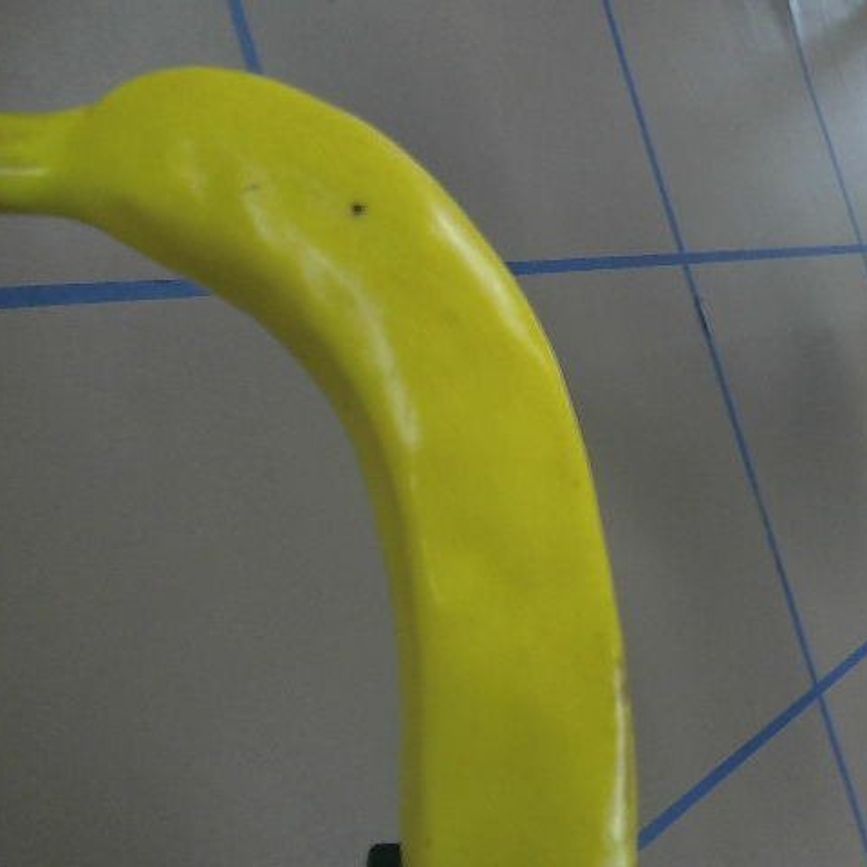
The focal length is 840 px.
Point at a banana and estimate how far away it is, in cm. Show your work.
Location: (253, 188)
Edges: (103, 100), (635, 801)
Size in pixels = sqrt((635 - 103)^2 + (801 - 100)^2) = 880 px
Actual size ≈ 15.0 cm
Distance = focal length * actual size / size in pixels = 840 * 15.0 / 880 = 14.3 cm
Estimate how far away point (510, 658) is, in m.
0.13
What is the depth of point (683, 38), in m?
0.84
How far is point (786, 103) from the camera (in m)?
0.96
